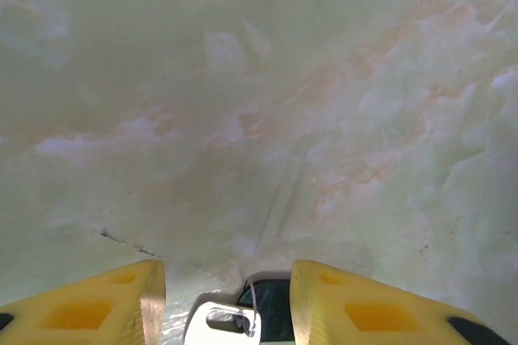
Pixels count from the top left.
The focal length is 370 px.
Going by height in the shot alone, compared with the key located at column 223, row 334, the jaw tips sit higher.
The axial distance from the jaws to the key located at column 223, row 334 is 8mm.
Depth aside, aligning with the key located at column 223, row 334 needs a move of 1mm to the left and 46mm down.
